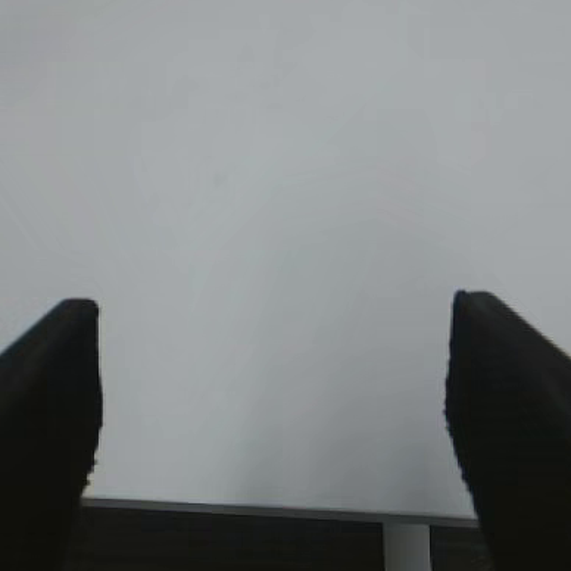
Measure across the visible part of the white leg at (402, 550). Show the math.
True size ≈ 2.2 cm
Edge pixels: (385, 551), (429, 549)
Apparent size = √((429 - 385)² + (551 - 549)²) = 44 px
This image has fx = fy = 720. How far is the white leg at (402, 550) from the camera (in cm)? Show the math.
Distance from the camera = focal length · true size / apparent size = 720 · 2.2 / 44 = 36.0 cm
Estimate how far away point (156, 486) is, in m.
0.328
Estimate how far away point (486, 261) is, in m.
0.400
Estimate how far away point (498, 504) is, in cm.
10.0
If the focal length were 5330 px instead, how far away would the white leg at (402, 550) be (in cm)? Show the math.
Distance from the camera = focal length · true size / apparent size = 5330 · 2.2 / 44 = 266.5 cm
